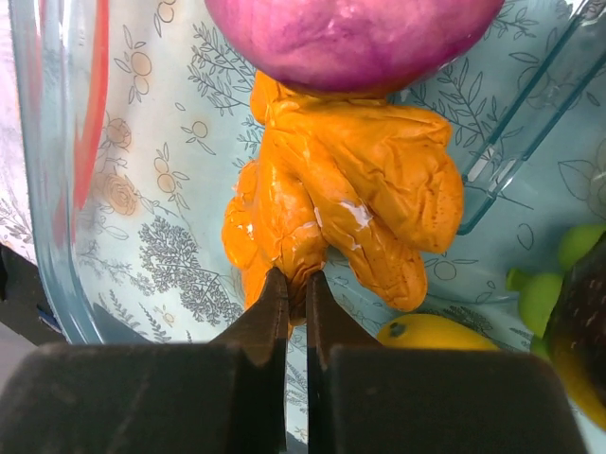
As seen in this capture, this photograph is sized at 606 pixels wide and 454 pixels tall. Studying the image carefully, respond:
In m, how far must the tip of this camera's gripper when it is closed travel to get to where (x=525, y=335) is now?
0.10

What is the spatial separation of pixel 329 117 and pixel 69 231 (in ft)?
0.79

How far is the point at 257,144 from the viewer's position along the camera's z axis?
0.17 metres

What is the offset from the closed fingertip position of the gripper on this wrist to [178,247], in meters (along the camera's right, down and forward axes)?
(-0.074, -0.009, 0.074)

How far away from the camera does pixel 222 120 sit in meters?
0.17

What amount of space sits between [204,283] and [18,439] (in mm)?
202

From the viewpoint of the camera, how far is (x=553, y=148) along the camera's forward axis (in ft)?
0.41

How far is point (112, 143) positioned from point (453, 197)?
194 mm

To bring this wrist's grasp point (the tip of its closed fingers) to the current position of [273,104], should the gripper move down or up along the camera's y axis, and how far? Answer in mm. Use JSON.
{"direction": "up", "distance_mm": 60}

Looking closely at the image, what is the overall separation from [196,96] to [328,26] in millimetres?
117

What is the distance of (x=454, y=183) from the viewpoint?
3.58 inches

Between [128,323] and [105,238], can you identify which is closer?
[105,238]

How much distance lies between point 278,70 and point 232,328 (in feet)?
0.20

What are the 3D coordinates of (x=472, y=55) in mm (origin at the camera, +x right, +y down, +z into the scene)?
(56, -58, 122)

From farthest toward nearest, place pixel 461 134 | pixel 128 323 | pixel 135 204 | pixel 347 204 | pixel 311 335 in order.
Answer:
1. pixel 128 323
2. pixel 135 204
3. pixel 461 134
4. pixel 347 204
5. pixel 311 335

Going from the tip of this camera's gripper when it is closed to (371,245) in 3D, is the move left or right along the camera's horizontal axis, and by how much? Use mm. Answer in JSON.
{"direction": "right", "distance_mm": 21}

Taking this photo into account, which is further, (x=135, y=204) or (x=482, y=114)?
(x=135, y=204)

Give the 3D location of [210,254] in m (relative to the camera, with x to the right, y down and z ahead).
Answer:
(-0.053, 0.014, 0.214)

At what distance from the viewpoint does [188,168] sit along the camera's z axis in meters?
0.20

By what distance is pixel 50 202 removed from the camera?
0.26 meters

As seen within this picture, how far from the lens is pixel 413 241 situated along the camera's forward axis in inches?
3.69

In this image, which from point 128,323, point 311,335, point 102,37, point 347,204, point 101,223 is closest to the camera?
point 311,335

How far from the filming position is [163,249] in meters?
0.23

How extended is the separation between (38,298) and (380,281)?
0.35m

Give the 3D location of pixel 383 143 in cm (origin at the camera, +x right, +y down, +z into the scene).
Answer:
(2.0, -2.2, 9.3)

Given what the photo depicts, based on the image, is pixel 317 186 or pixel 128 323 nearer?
pixel 317 186

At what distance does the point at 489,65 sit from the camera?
122 millimetres
